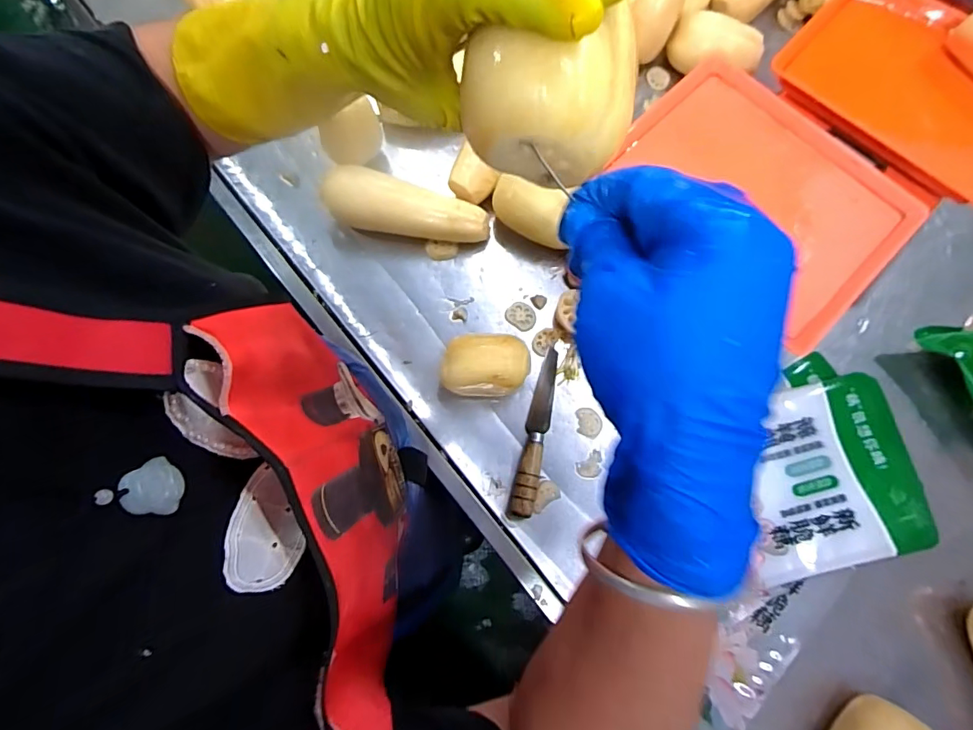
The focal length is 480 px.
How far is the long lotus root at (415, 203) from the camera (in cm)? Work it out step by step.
Edges: (320, 184), (487, 239)
True span ~ 22.9 cm
Span in pixels = sqrt((487 - 320)**2 + (239 - 184)**2) = 176 px
Distance = focal length * true span / span in pixels = 480 * 22.9 / 176 = 62.5 cm
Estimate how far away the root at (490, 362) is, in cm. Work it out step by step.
Edges: (440, 365), (530, 365)
True span ~ 10.8 cm
Span in pixels = 530 - 440 = 90 px
Distance = focal length * true span / span in pixels = 480 * 10.8 / 90 = 57.6 cm
